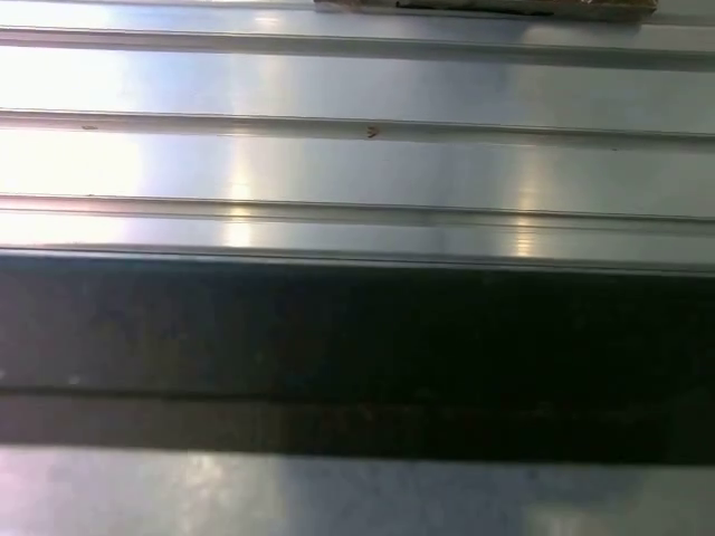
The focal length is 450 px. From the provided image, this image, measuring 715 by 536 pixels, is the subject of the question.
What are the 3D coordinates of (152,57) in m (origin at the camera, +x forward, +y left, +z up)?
(0.210, 0.097, 0.103)

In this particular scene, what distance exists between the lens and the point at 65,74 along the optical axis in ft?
0.686

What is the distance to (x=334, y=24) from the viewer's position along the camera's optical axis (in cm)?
21.1

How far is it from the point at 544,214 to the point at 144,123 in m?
0.194

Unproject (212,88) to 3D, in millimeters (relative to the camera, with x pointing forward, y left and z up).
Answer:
(210, 68, 88)

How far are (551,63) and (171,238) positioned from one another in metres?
0.198

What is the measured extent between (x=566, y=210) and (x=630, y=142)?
1.84 inches

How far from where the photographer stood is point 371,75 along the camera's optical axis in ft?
0.693

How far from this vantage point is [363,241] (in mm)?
204

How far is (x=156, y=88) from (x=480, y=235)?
168 mm

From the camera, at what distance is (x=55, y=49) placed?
0.210 m

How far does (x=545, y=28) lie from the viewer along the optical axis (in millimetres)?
211

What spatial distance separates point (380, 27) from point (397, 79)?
1.05 inches

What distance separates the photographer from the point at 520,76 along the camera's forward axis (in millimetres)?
211

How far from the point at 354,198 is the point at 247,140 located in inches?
2.28

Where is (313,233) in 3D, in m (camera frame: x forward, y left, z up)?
(0.205, 0.019, 0.018)

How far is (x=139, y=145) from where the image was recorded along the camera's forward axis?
0.682 feet

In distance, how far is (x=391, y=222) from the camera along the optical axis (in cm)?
20.7
